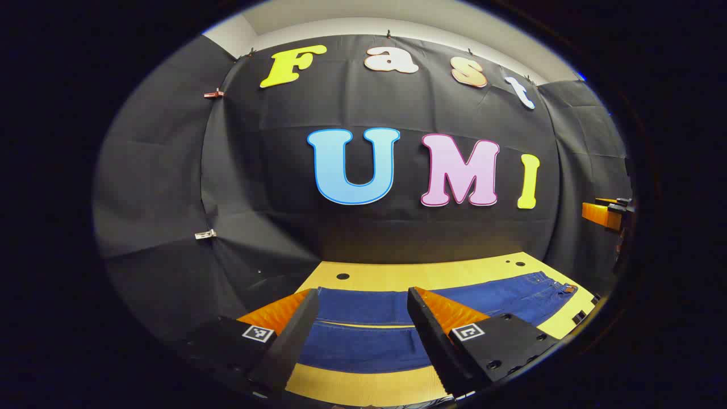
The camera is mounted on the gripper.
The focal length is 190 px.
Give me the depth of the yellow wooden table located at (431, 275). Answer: 704 millimetres
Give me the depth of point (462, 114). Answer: 613 millimetres
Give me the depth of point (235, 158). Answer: 608 millimetres
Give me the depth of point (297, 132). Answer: 627 millimetres
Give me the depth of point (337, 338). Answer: 335 millimetres
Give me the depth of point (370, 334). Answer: 355 millimetres
